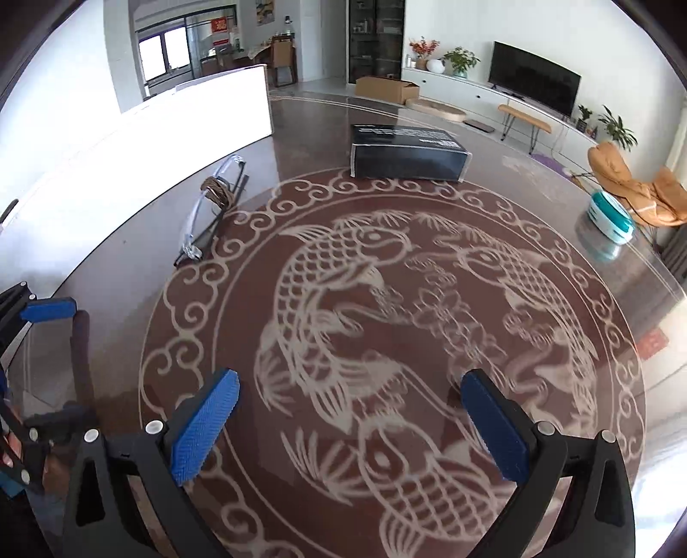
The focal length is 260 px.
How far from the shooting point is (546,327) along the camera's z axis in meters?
0.120

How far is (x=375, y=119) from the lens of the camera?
30.9 cm

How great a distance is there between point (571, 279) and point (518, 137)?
2.554 metres

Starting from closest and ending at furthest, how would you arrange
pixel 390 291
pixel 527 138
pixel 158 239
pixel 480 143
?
pixel 390 291 < pixel 158 239 < pixel 480 143 < pixel 527 138

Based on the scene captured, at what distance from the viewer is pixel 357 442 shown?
0.304 feet

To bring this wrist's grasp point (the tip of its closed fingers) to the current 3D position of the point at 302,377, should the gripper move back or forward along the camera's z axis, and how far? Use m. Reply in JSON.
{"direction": "back", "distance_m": 0.021}

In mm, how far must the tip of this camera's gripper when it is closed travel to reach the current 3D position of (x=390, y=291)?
44

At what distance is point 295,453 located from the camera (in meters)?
0.089

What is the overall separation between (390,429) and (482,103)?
9.339 ft

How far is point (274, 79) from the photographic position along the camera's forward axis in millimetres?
3051

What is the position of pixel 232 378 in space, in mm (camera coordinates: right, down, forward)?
(-51, 37, 106)

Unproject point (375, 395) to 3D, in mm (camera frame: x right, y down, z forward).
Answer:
(12, 42, 104)

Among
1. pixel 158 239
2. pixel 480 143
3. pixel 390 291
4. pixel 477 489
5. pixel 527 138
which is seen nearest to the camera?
pixel 477 489

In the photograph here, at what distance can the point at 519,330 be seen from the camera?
120mm

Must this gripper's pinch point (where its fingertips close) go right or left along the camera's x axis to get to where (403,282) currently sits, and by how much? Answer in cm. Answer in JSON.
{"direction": "right", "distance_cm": 2.9}

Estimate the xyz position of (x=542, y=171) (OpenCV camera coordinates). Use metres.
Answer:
(0.260, -0.164, 0.252)

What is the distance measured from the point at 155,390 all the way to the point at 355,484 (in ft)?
0.340

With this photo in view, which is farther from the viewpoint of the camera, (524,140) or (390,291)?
(524,140)

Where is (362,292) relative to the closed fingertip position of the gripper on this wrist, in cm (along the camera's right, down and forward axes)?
(0.6, -3.8, 0.6)

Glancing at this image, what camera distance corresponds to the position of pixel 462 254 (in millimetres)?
152

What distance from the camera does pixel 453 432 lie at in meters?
0.093

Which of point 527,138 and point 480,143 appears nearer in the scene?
point 480,143

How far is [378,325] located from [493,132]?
8.455 ft

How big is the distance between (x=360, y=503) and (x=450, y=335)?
0.085 m

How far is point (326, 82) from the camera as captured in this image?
3024mm

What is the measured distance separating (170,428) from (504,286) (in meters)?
0.174

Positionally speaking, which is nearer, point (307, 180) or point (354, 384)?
point (354, 384)
